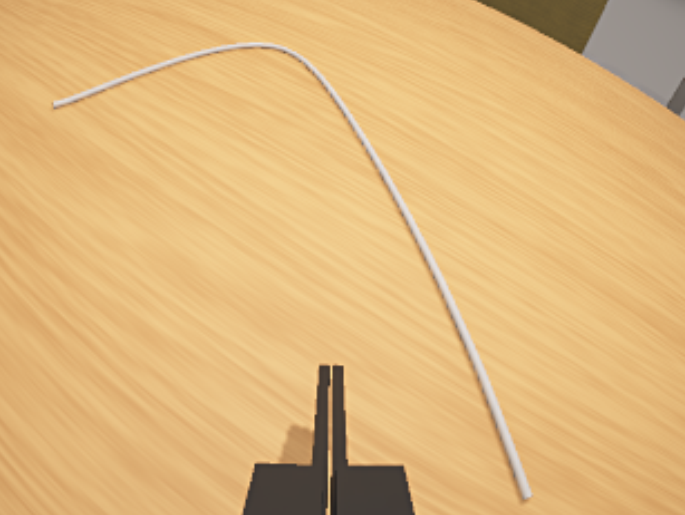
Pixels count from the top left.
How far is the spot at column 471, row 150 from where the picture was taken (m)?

Around 0.313 m.

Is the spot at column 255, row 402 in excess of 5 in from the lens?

Yes.

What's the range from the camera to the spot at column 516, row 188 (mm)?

Around 297 mm.

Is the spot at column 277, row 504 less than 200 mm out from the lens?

Yes.

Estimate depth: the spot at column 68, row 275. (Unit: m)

Around 0.180 m.

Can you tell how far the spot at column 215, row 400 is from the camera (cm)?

Around 16.5 cm.

